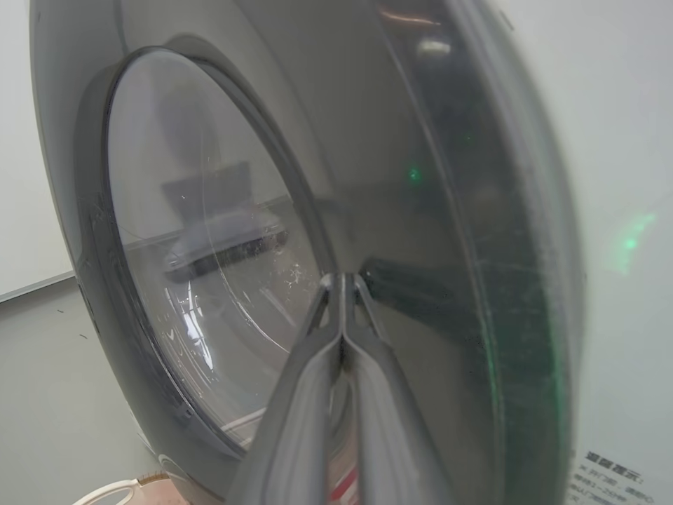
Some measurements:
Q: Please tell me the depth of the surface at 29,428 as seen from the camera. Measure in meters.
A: 0.554 m
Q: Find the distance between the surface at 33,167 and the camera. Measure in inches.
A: 25.9 in
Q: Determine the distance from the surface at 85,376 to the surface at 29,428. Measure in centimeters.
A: 12.4 cm
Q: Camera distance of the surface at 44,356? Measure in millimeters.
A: 697 mm
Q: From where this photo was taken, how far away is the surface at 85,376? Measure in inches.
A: 26.2 in
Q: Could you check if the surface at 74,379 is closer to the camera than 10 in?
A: no
